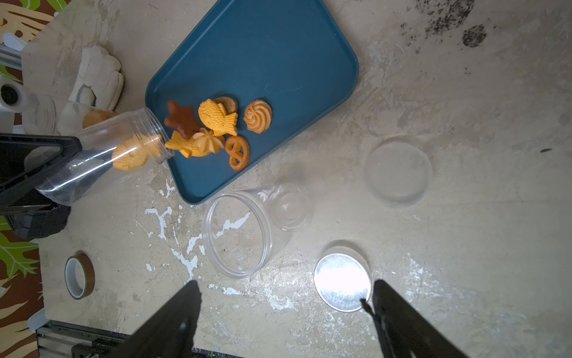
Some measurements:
Q1. For the shiny lid to reach the blue tray near (x=278, y=46), which vertical direction in the image does it need to move?
A: up
B: down
A1. A

Q2. To line up with the blue tray near (x=278, y=46), should the gripper slide right or left?
A: right
B: left
A2. B

Q3. what side of the shiny lid is the gripper on, horizontally speaking, in this image?
A: right
B: left
A3. B

